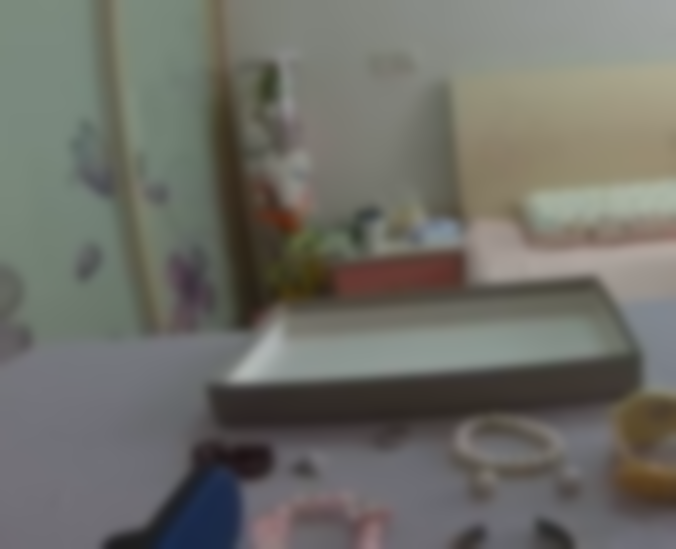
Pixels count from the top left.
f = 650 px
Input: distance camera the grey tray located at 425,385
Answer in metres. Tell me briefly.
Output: It's about 0.45 meters away.
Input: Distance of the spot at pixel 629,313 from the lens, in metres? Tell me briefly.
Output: Estimated at 0.57 meters.
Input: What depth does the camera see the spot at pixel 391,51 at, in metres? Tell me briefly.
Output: Maybe 2.38 meters.
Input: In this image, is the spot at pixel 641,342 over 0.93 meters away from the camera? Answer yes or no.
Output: No
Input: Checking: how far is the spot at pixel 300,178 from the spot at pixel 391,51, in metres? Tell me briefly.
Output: It comes to 0.59 meters.
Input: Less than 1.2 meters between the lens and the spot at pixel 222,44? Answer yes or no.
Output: No
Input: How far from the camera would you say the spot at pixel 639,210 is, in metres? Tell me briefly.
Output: 1.89 meters, roughly.
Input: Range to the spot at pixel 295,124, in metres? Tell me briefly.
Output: 2.34 meters from the camera.
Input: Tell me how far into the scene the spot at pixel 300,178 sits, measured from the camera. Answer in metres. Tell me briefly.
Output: Depth: 2.39 meters.
